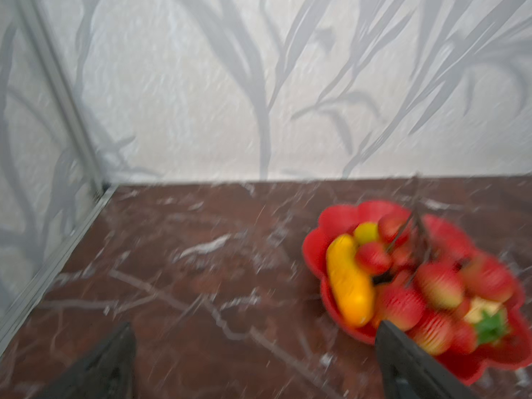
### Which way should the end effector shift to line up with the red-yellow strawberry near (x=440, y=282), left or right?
right

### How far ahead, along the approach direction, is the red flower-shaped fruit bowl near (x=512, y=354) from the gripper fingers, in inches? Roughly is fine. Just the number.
3

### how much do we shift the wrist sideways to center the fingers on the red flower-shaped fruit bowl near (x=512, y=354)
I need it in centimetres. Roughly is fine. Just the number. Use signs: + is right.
25

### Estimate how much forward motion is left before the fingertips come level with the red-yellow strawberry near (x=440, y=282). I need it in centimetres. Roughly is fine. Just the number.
11

